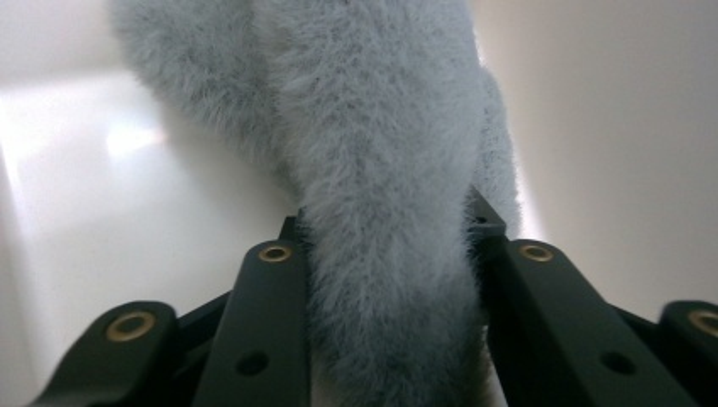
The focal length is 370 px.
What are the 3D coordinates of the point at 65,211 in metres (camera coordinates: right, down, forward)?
(-0.107, 0.003, 0.132)

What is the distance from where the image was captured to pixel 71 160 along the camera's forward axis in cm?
13.6

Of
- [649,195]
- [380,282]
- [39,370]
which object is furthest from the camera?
[649,195]

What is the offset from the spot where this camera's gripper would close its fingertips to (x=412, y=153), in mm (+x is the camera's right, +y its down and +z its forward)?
(1, -13, -33)

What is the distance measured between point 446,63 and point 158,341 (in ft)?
0.252

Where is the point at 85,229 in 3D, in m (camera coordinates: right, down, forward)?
(-0.100, 0.009, 0.133)

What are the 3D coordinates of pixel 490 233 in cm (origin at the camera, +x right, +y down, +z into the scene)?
(3.1, 0.7, 8.7)

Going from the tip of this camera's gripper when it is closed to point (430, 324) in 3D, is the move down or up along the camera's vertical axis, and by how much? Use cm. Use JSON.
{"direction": "down", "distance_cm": 2.3}

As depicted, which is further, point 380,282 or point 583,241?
point 583,241

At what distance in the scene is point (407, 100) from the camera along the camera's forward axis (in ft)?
0.258

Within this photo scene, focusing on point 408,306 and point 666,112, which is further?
point 666,112

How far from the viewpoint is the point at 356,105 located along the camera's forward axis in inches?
3.04

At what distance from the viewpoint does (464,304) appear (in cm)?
7.9

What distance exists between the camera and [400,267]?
3.01 inches

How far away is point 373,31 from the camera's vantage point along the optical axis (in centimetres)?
7.7

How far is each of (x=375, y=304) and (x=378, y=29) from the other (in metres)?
0.057

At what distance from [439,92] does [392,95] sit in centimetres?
1.1

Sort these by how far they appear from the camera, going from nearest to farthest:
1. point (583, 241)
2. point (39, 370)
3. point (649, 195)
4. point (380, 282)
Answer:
1. point (380, 282)
2. point (39, 370)
3. point (583, 241)
4. point (649, 195)

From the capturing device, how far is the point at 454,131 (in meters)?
0.083

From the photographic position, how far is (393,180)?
0.254ft

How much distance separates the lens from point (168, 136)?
0.481 feet

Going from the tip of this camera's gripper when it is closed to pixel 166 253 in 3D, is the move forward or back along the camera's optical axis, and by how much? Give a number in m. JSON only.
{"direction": "forward", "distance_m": 0.028}

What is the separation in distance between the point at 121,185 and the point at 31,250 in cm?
3.5

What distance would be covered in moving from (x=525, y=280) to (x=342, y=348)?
0.125ft

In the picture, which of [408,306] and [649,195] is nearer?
[408,306]

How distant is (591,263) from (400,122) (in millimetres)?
171

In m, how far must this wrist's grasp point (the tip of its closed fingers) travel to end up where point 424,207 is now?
0.033
